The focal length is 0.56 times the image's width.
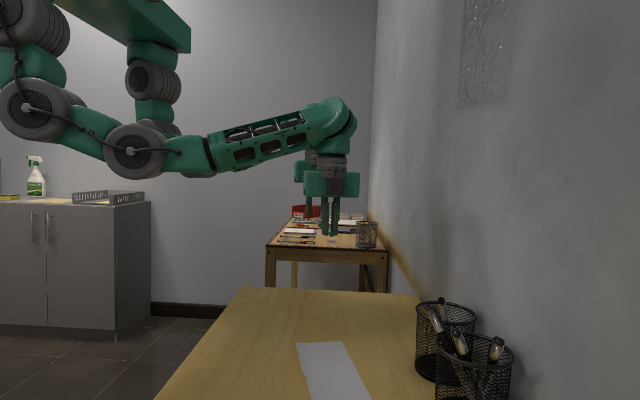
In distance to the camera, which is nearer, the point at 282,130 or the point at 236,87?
the point at 282,130

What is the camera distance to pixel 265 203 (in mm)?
2444

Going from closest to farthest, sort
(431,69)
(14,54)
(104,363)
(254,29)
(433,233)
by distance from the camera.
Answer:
(14,54), (433,233), (431,69), (104,363), (254,29)

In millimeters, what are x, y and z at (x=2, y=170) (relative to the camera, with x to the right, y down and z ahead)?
(-2172, -202, 2500)

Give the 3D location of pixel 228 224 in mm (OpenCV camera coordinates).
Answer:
(-617, 165, 2466)

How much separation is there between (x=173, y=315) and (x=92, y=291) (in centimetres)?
58.1

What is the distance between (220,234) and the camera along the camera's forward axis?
8.115 ft

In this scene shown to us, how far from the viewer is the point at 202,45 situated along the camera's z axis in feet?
7.796

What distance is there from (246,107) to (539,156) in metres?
2.192

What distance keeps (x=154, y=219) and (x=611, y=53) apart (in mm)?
2586

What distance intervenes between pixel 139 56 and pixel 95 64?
1.768 meters

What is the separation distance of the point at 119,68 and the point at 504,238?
8.691ft

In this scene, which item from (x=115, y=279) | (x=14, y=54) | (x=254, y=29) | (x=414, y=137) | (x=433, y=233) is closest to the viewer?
(x=14, y=54)

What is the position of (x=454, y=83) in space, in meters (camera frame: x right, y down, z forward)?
(0.263, -0.228, 0.714)

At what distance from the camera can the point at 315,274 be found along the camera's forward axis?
2469mm

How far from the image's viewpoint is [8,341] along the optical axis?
2.104 m

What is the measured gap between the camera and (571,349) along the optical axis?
0.339 meters

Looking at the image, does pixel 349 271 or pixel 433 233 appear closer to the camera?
pixel 433 233

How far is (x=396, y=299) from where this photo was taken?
0.875 metres

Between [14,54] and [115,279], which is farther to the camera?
[115,279]

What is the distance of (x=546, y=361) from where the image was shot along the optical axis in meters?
0.377

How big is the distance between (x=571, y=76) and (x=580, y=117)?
4.6 cm

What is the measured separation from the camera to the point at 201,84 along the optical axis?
239.7 centimetres
